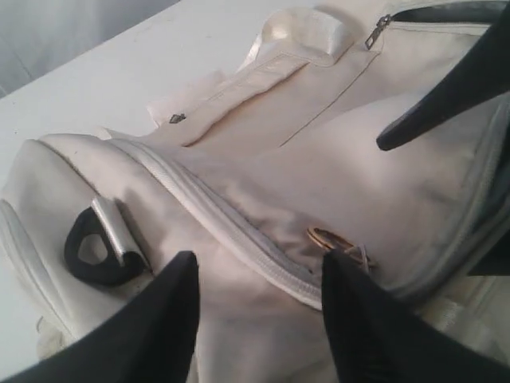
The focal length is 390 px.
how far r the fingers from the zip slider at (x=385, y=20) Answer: 36.0cm.
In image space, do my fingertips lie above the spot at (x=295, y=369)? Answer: Yes.
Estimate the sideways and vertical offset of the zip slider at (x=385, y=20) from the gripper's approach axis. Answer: 13.1cm to the right, 7.7cm up.
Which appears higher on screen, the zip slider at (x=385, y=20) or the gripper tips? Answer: The zip slider at (x=385, y=20).
